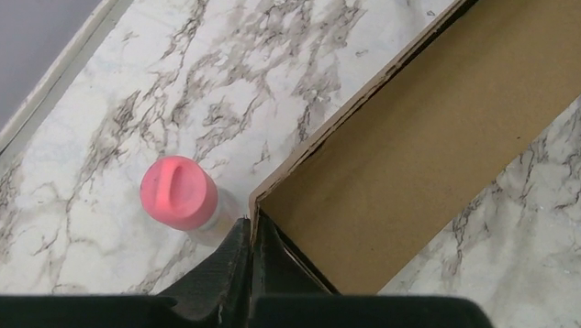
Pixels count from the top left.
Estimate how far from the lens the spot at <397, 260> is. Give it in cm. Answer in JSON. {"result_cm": 16.4}
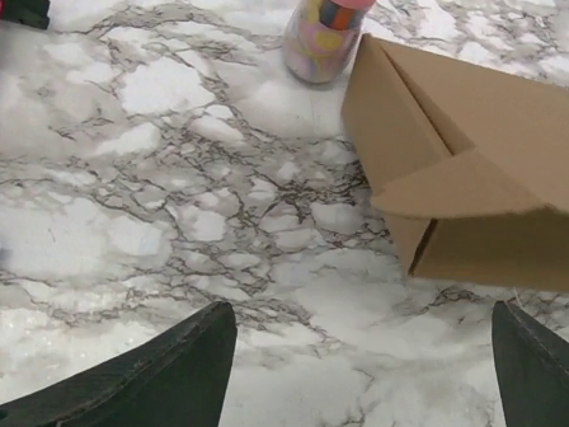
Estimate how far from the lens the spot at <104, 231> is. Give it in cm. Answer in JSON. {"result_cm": 36.7}
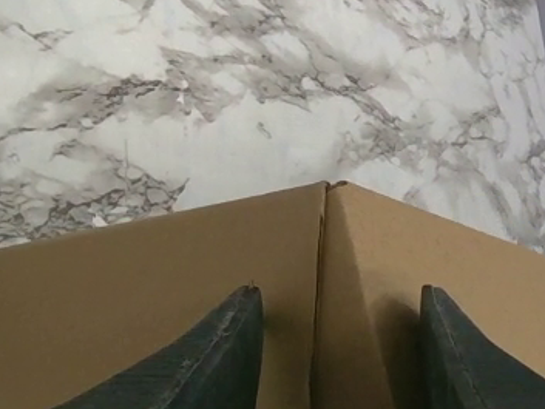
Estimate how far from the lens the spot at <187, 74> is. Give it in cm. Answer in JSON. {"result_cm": 37.6}
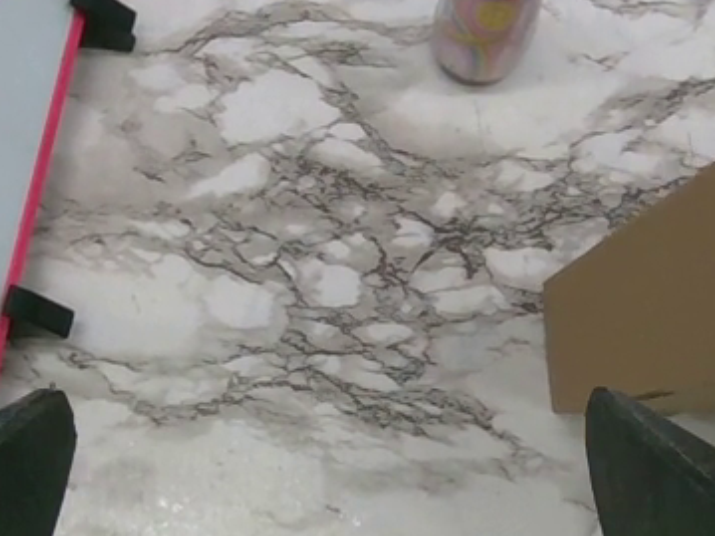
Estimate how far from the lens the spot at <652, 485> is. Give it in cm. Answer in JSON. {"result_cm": 11.4}
